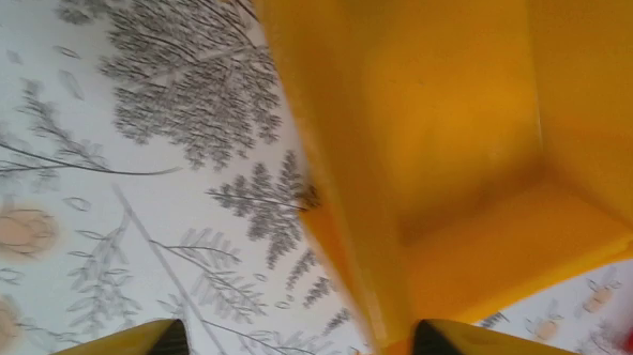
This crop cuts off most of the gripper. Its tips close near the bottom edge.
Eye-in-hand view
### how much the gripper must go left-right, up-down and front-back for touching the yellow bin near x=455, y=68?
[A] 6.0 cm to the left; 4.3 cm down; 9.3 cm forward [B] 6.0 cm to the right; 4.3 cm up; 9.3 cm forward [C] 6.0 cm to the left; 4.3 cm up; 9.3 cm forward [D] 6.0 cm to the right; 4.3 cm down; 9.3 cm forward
[B]

